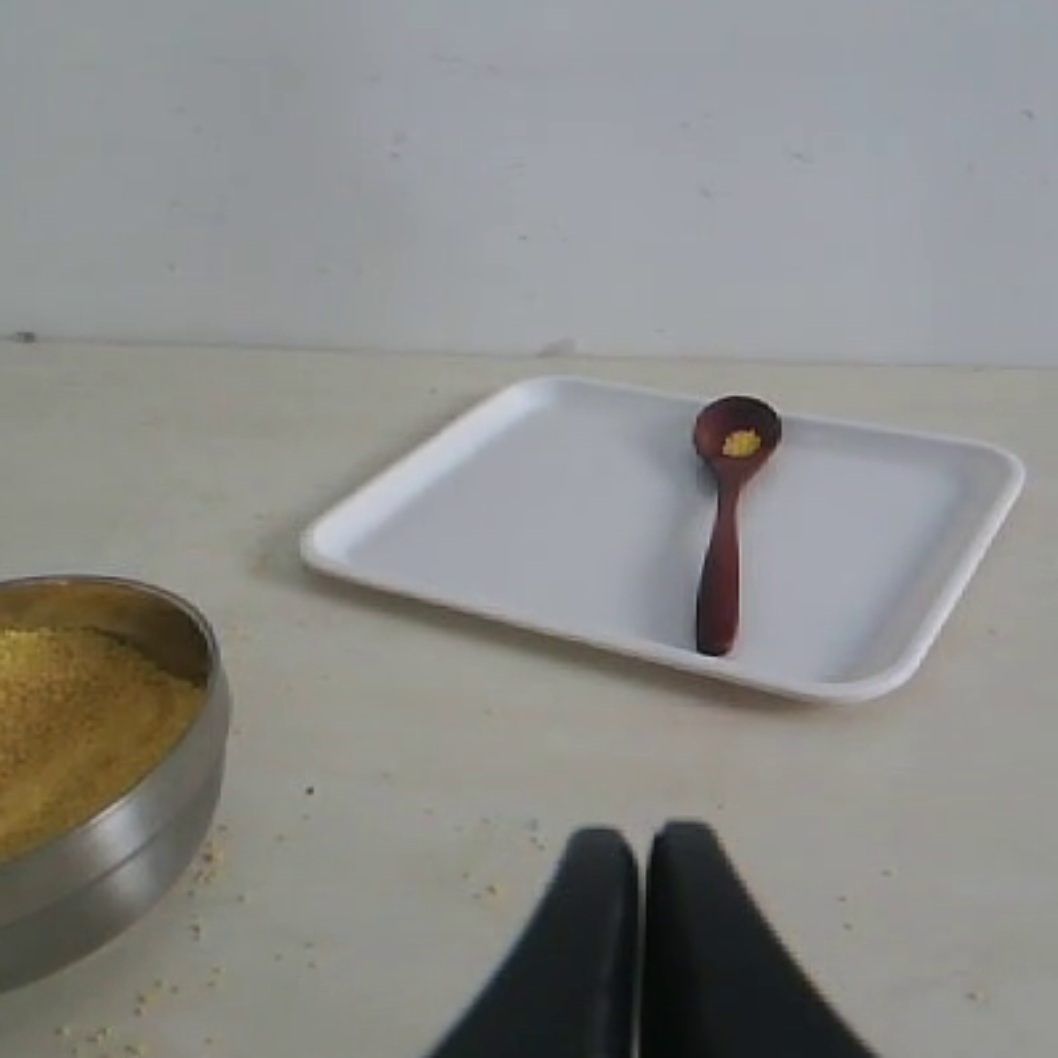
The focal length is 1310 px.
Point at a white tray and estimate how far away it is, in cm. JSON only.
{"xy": [556, 511], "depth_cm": 56.2}
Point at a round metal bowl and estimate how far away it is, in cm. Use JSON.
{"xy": [11, 923], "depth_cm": 31.7}
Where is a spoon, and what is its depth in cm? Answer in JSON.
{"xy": [740, 431], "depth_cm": 59.3}
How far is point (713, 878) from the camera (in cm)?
10.4
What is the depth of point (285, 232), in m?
0.705
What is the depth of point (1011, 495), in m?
0.531
